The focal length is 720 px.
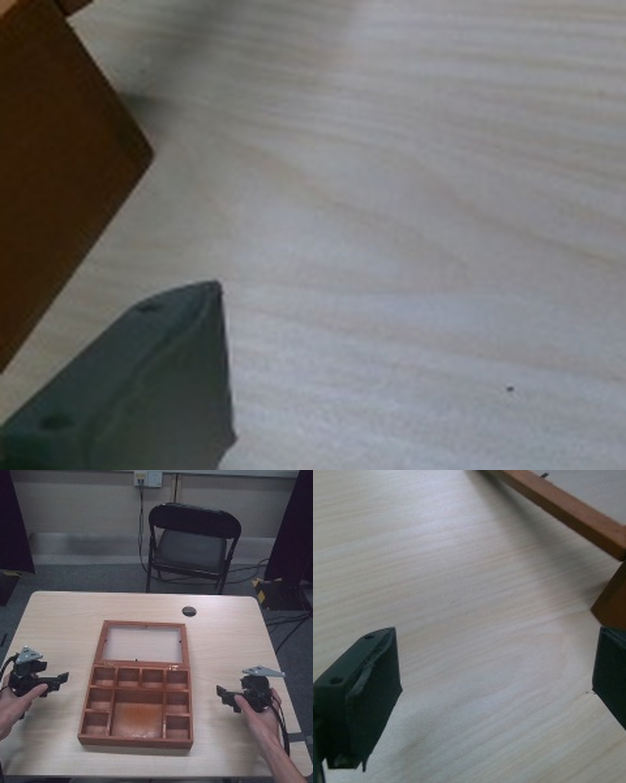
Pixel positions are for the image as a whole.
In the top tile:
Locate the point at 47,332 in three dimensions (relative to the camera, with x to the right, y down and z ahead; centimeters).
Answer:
(-5.7, 2.2, 16.8)

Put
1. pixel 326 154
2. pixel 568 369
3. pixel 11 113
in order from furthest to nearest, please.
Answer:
pixel 326 154
pixel 11 113
pixel 568 369

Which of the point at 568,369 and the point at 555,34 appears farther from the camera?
the point at 555,34

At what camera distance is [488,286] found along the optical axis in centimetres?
14.5

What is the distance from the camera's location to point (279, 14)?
20.9cm

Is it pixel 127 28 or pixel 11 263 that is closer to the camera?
pixel 11 263

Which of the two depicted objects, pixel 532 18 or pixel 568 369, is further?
pixel 532 18

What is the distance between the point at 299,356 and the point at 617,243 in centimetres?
7.0

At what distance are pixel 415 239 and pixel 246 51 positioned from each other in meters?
0.08

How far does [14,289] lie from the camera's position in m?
0.16

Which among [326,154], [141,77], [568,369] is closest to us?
[568,369]

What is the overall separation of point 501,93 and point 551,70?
0.046ft

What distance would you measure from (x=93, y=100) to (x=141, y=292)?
44 mm

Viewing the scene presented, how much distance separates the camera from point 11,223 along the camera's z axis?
15.9 cm

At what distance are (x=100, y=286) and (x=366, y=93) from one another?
0.08 m

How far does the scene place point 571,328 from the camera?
0.14 metres

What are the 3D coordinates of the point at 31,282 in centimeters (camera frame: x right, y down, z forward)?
(-5.9, 1.1, 16.7)

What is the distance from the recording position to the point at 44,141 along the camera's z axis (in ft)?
0.53

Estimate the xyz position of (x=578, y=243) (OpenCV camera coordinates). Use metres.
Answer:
(0.056, 0.002, 0.145)

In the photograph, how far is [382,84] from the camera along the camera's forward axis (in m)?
0.18

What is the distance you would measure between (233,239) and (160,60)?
6.8 cm

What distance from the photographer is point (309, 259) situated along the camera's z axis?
0.16 meters

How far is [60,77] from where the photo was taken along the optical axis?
0.16 metres
